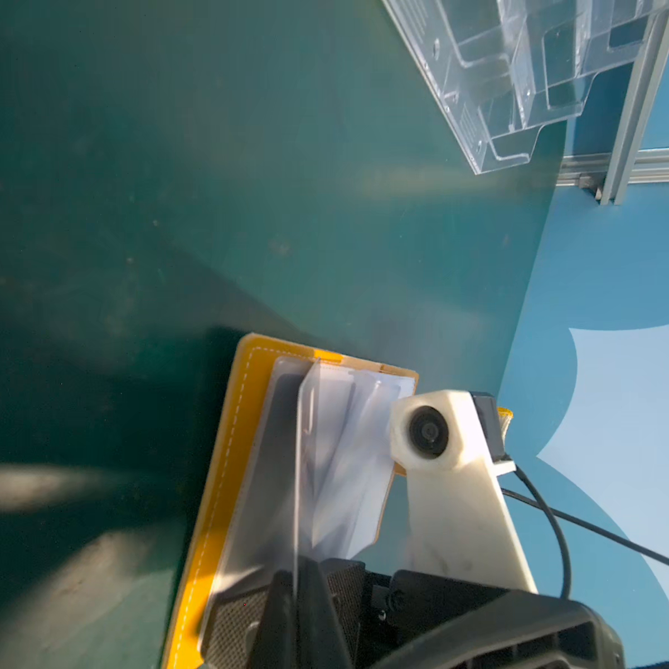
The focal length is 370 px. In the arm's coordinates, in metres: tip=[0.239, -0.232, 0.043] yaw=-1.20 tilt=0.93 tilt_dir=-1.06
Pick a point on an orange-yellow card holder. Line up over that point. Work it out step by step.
Orange-yellow card holder: at (222, 463)
Spot straight below the gripper: (214, 537)
Offset right in the picture ≈ 0.005 m
Offset up in the picture ≈ 0.021 m
Picture right, in the arm's axes = (cos(yaw), sin(yaw)) = (cos(-1.20), sin(-1.20)) = (0.362, -0.932)
Picture up, in the arm's axes = (-sin(yaw), cos(yaw)) = (0.932, 0.362)
Move = offset right * picture right + offset up * picture up = 0.005 * (0.362, -0.932) + 0.021 * (0.932, 0.362) = (0.021, 0.003) m
Goal = tip + move = (0.239, -0.232) + (0.021, 0.003) = (0.260, -0.229) m
Distance to move = sqrt(0.021^2 + 0.003^2) = 0.021 m
Lined up already (within 0.02 m)? 0.021 >= 0.02, so no
